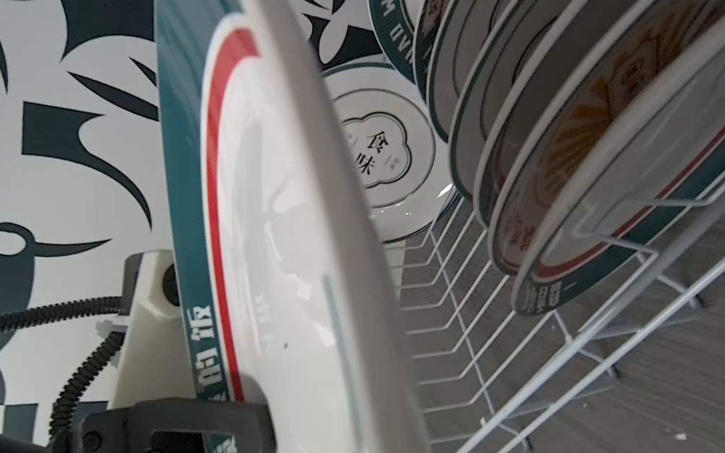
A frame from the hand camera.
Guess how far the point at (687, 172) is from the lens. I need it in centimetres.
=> Its depth is about 21.9 cm.
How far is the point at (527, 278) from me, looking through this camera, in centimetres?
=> 19.2 cm from the camera.
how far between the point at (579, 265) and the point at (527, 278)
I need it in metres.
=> That's roughly 0.045 m.
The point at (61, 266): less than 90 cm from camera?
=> Yes
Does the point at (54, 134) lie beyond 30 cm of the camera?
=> Yes
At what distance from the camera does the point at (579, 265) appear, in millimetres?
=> 221 mm.
